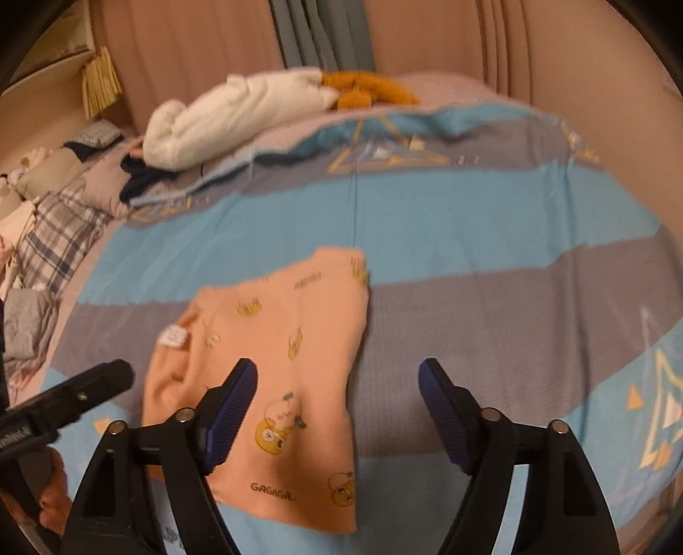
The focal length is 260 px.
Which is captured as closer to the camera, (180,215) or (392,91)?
(180,215)

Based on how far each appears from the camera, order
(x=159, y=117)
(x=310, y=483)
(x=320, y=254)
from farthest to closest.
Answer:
(x=159, y=117)
(x=320, y=254)
(x=310, y=483)

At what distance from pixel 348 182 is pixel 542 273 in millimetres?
338

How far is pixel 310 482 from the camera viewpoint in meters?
0.139

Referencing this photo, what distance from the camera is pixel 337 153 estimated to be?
0.516m

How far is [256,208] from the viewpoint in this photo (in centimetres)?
43.3

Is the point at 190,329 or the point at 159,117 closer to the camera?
the point at 190,329

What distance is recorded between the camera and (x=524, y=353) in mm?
185

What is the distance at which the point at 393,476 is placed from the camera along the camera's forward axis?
0.496 feet

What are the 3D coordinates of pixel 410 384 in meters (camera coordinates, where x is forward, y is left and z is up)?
(0.197, -0.055, -0.072)

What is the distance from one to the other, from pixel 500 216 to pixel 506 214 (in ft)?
0.052

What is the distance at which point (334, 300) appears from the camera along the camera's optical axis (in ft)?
0.719

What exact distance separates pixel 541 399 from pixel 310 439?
18.2cm

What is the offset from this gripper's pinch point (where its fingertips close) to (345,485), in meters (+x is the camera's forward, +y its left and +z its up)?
(0.008, -0.002, -0.086)

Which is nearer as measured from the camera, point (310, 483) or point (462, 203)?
point (310, 483)

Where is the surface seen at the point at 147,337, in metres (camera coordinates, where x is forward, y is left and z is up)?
(0.285, 0.261, -0.058)

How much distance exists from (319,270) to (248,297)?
0.077 m

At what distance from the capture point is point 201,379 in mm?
188

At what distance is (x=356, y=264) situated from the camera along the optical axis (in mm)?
240

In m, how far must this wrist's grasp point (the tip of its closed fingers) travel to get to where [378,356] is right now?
0.096

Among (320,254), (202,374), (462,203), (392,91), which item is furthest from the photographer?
(392,91)

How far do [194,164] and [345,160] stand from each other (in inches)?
16.40

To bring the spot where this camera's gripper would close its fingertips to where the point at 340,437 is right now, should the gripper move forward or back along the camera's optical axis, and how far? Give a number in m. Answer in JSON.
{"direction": "forward", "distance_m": 0.028}

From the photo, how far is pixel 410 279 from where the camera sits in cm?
26.8

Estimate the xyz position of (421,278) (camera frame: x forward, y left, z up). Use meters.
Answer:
(0.264, -0.084, 0.015)

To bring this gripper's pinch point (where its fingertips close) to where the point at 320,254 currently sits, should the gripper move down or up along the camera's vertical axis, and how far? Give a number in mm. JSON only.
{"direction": "up", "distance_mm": 76}

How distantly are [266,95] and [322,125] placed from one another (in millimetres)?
194
